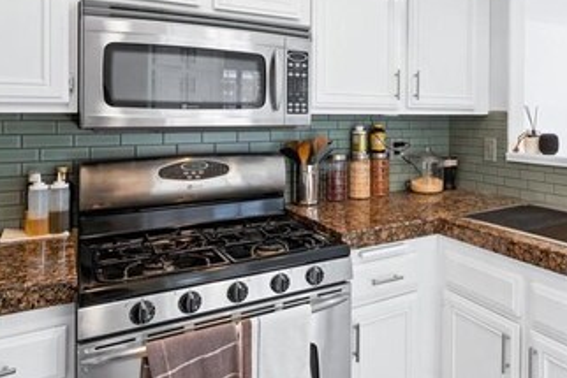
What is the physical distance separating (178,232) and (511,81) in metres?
1.82

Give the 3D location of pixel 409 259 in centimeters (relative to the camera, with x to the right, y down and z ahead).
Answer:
(53, 29, 186)

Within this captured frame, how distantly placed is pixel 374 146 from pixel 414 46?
0.58m

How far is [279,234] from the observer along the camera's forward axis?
73.0 inches

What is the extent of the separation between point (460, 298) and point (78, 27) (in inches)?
68.3

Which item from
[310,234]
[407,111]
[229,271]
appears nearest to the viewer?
[229,271]

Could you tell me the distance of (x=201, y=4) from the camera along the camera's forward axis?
1.80 meters

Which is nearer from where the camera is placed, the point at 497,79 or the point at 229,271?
the point at 229,271

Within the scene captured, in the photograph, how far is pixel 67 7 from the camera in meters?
1.67

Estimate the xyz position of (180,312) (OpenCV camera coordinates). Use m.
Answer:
(-0.27, 0.34, 1.48)

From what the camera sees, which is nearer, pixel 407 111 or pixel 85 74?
pixel 85 74

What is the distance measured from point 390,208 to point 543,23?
188 inches

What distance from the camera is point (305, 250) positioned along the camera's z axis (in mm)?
1638

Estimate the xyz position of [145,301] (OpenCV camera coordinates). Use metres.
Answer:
(-0.35, 0.30, 1.44)

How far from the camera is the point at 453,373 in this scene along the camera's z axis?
6.33ft

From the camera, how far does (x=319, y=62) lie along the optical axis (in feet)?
6.62

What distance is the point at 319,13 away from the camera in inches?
77.9

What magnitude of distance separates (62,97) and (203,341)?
3.08 feet

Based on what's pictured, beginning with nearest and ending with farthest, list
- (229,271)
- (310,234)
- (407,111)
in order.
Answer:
(229,271), (310,234), (407,111)

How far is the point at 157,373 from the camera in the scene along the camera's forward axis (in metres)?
1.44

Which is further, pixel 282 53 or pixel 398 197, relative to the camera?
pixel 398 197

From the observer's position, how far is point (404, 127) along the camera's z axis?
2593mm

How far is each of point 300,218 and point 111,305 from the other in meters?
0.84
